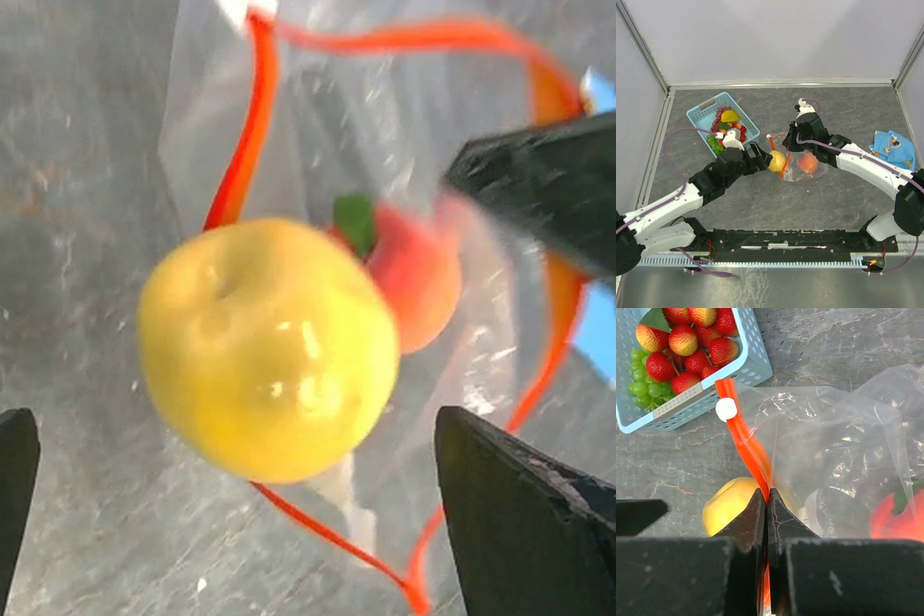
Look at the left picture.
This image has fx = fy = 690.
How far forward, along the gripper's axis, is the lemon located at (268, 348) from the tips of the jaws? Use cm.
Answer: 2.4 cm
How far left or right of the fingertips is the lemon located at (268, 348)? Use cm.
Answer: 0.9 cm to the right
